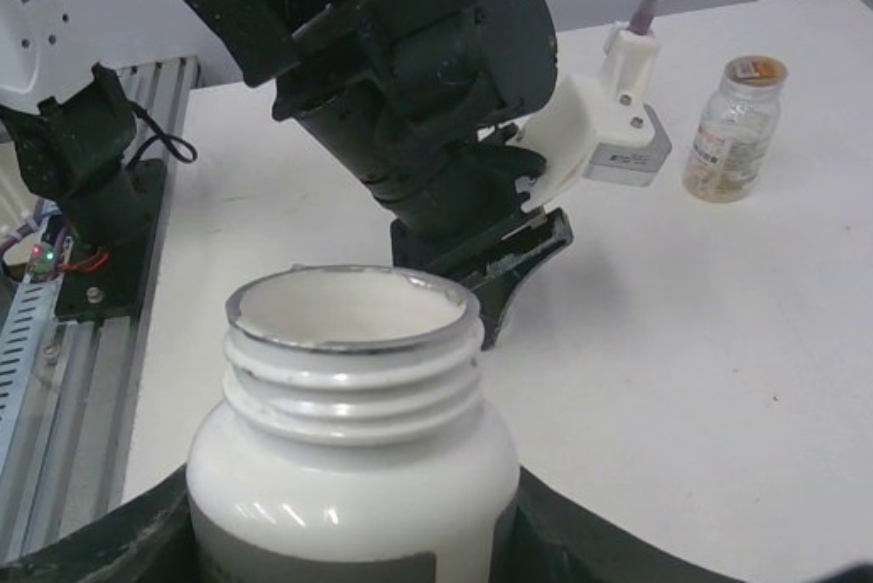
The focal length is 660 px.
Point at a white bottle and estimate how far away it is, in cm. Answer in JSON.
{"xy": [352, 504], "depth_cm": 8.3}
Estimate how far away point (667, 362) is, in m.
0.424
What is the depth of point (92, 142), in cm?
48.0
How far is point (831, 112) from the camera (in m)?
0.563
